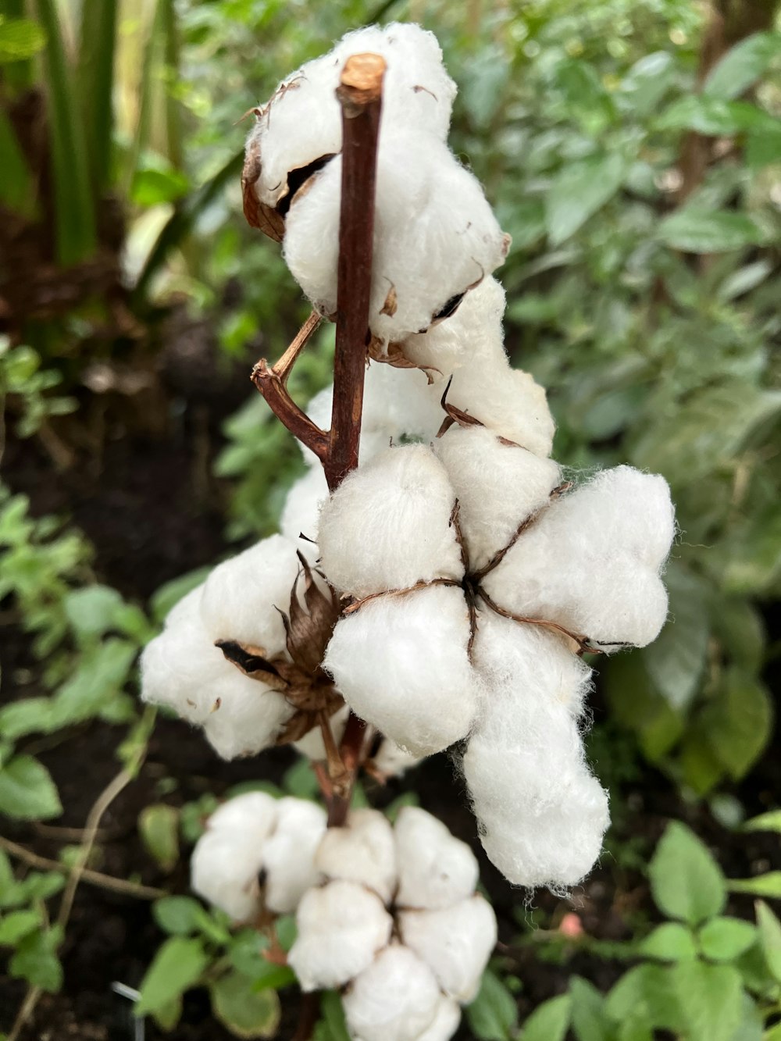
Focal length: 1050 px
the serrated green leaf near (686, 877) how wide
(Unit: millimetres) Around 25 mm, I'd say.
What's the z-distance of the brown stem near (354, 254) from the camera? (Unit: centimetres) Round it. The camera is 22 cm from the brown stem near (354, 254).
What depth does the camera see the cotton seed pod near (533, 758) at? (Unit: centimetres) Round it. Looks like 23 cm.
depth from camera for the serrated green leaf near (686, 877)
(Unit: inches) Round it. The depth is 15 in.
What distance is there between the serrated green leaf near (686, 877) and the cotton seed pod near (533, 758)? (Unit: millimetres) Just about 182 mm.
